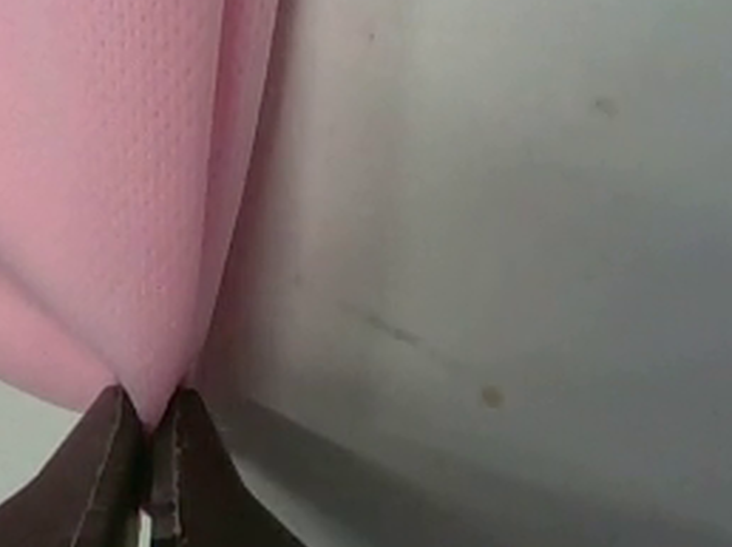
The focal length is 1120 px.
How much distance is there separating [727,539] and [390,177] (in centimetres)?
4.9

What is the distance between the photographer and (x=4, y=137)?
135 mm

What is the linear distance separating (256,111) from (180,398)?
0.037 meters

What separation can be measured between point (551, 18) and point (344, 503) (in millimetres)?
68

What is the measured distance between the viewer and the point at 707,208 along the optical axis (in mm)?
103

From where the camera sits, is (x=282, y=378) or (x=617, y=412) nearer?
(x=617, y=412)

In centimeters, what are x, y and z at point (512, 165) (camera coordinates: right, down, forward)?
(1.4, -1.1, 11.3)

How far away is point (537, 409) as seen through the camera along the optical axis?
0.397ft

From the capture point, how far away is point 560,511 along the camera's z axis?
124 mm

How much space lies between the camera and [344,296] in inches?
5.17

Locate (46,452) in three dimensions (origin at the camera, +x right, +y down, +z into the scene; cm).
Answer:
(-5.4, 3.0, 18.1)

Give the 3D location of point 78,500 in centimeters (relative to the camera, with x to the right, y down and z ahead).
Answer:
(-2.6, 2.1, 9.9)

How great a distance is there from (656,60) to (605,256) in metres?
0.019

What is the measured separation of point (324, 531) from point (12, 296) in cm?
5.3

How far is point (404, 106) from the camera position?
11.8cm

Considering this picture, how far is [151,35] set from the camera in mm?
117

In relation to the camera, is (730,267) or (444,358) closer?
(730,267)

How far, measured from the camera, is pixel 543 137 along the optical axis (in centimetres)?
11.0

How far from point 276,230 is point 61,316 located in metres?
0.032

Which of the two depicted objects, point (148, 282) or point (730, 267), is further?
point (148, 282)

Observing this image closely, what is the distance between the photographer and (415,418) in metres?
0.132
